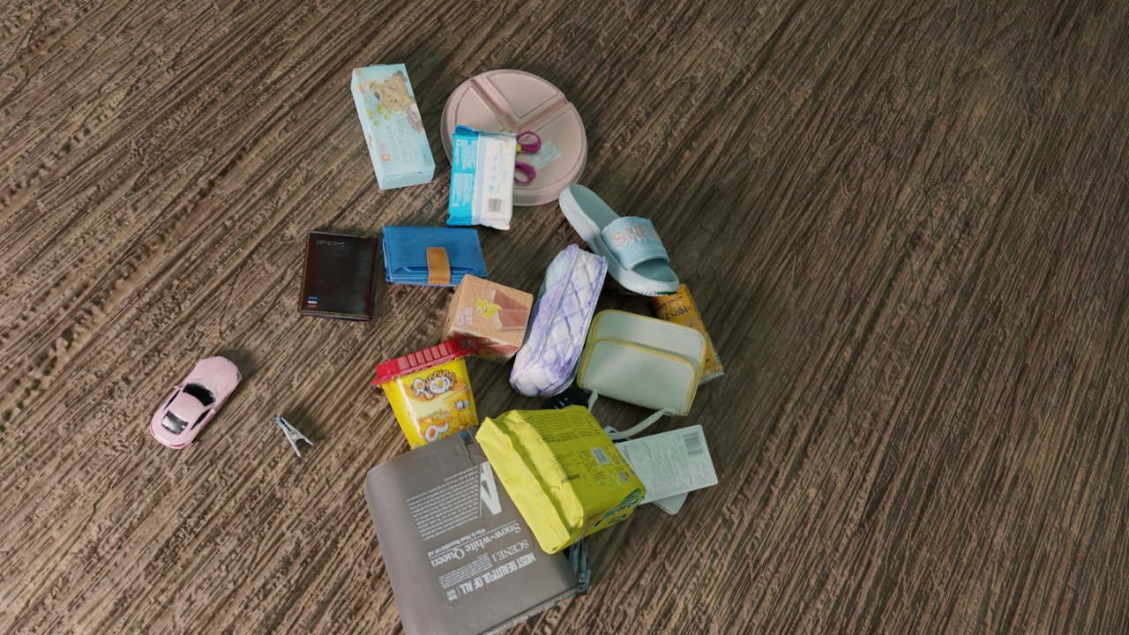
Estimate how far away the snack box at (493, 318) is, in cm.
107.0
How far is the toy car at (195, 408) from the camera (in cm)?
96.1
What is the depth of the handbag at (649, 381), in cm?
110.1
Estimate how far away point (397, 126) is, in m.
1.115
